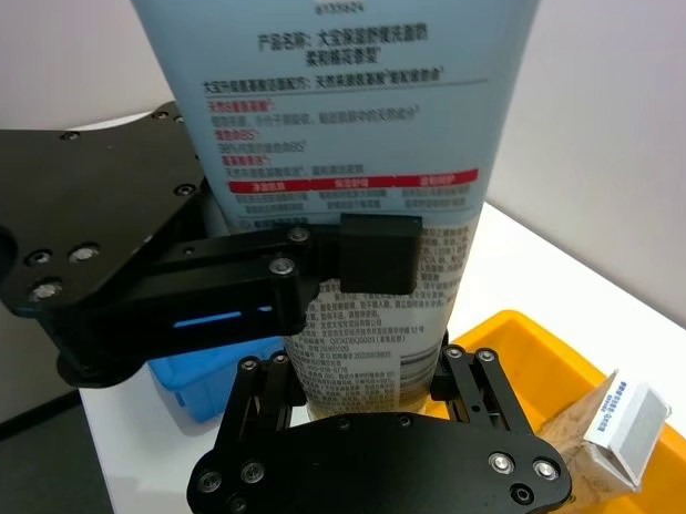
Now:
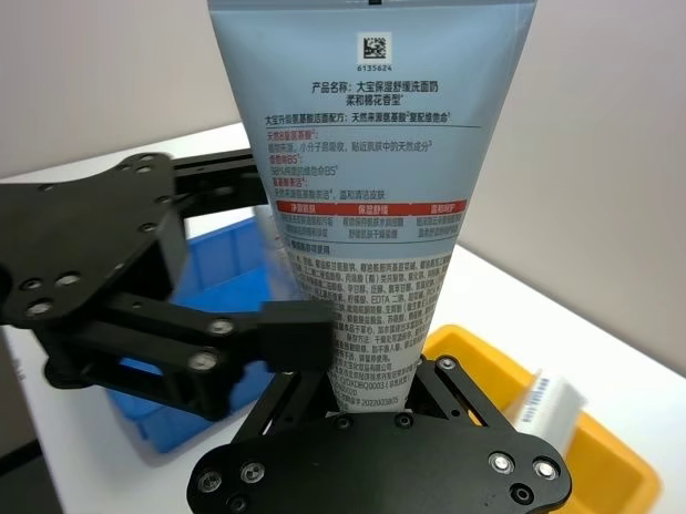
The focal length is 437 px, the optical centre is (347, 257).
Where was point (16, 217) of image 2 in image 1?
[22, 169]
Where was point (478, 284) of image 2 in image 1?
[538, 266]
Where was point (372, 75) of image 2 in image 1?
moved
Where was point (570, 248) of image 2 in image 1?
[649, 232]
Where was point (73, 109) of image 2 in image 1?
[123, 67]
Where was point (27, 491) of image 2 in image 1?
[81, 434]
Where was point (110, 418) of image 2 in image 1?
[149, 382]
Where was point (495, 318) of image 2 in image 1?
[556, 305]
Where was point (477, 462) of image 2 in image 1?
on the gripper
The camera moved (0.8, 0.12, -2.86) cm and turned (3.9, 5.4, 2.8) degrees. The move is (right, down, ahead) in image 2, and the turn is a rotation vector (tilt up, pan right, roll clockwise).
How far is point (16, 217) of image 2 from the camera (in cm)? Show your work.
In image 1: (22, 169)
Lens distortion: small
Without the rotation = (22, 169) rotated by (-3.9, -5.4, -2.8) degrees = (-47, 212)
Disparity in x = -47 - 16 = -63 px
Pixels from centre = -47 - 347 = -394 px
Depth = (focal length · move right - pixels from centre · move ahead) / disparity = (437 · 0.8 - (-394) · (-2.86)) / (-63) = (349.6 - 1126.84) / (-63) = -777.24 / (-63) = 12.3 cm
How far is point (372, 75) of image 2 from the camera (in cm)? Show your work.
In image 1: it moved, so can't triangulate
Depth ≈ 8.6 cm
